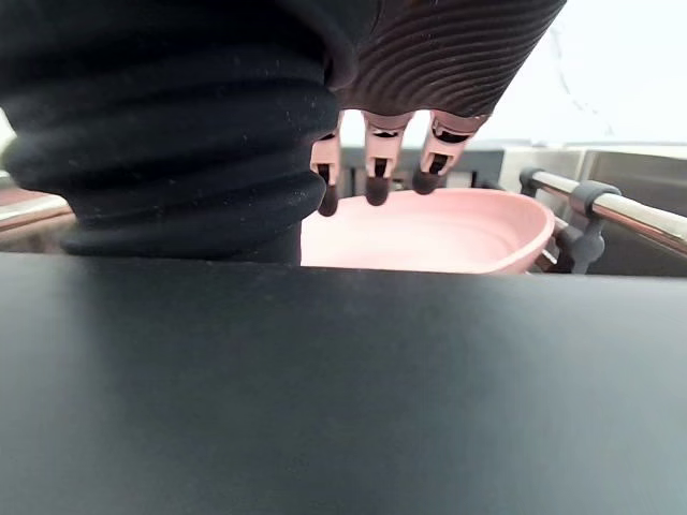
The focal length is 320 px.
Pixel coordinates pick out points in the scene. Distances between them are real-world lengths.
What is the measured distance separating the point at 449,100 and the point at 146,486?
0.100 m

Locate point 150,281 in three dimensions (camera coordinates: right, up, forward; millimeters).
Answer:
(-46, -3, 82)

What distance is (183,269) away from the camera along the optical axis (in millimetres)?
86

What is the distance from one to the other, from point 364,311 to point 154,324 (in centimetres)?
5.0

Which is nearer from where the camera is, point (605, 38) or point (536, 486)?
point (536, 486)

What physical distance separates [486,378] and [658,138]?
21.42 inches

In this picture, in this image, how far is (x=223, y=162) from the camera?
4.8 cm

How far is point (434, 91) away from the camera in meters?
0.085

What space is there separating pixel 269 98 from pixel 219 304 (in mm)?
48

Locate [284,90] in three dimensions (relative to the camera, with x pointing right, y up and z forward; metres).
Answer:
(-0.008, 0.027, 0.049)

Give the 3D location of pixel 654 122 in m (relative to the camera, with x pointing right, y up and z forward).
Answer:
(0.385, 0.176, 0.386)

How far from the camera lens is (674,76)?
36.7 centimetres

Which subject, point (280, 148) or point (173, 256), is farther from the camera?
point (173, 256)

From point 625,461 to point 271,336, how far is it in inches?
1.65

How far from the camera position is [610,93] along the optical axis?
1.262 feet

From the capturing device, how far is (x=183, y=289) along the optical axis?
0.081 m

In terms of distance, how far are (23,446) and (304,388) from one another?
0.030m

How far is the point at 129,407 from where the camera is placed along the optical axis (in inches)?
1.41

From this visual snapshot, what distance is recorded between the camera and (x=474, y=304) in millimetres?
44

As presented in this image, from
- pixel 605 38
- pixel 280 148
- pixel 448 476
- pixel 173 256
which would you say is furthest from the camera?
pixel 605 38

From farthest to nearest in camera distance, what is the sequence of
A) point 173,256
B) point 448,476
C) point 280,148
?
point 173,256 → point 280,148 → point 448,476

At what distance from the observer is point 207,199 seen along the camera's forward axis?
0.162ft

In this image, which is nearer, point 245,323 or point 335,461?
point 335,461
